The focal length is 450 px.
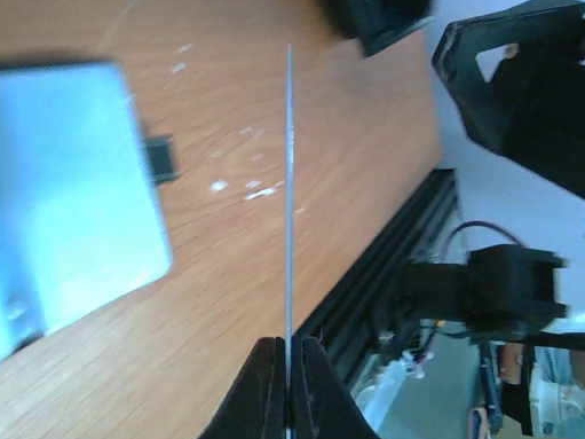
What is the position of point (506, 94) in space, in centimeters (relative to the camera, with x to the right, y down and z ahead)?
(9.0, -5.3, 18.9)

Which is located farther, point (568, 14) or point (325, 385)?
point (568, 14)

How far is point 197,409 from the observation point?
0.817ft

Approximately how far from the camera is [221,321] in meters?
0.267

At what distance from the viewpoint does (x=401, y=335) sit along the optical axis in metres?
0.476

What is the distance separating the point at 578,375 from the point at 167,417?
4.970 ft

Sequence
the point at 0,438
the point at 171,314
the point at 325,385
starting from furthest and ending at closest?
the point at 171,314 > the point at 0,438 > the point at 325,385

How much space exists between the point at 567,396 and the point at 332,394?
1.544 m

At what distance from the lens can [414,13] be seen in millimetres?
394

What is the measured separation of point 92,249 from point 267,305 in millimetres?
151

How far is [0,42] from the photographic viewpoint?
166mm

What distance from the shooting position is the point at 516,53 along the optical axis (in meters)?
0.185

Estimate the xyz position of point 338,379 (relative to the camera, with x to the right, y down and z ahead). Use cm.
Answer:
(0.7, 2.6, 7.3)

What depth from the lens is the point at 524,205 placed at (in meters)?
0.726

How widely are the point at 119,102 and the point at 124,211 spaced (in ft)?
0.156

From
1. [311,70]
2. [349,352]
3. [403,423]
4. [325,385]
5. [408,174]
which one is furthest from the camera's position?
[408,174]

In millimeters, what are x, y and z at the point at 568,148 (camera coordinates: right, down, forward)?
(114, -29, 186)

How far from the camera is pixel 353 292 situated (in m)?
0.420

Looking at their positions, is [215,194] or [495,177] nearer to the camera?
[215,194]

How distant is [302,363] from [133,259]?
0.440 ft

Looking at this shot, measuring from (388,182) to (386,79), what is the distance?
0.120 m

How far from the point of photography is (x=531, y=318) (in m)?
0.405
